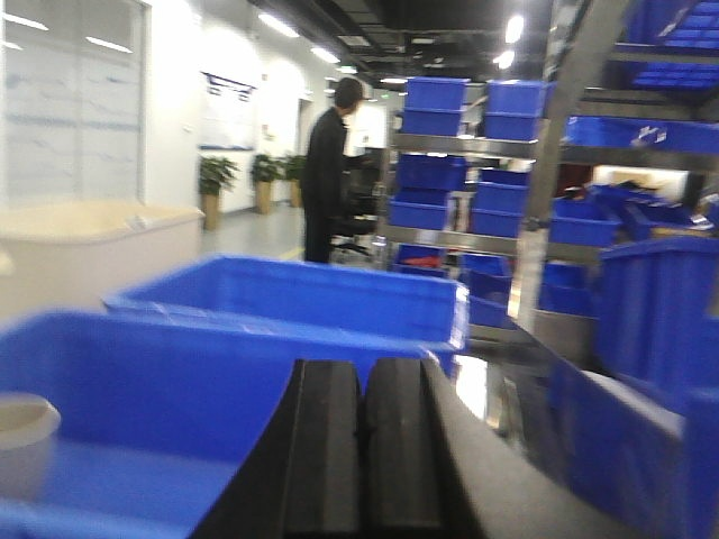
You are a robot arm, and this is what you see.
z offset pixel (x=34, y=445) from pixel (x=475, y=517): 15 in
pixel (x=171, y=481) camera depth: 23 in
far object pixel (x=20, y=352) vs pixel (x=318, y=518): pixel (x=20, y=352)
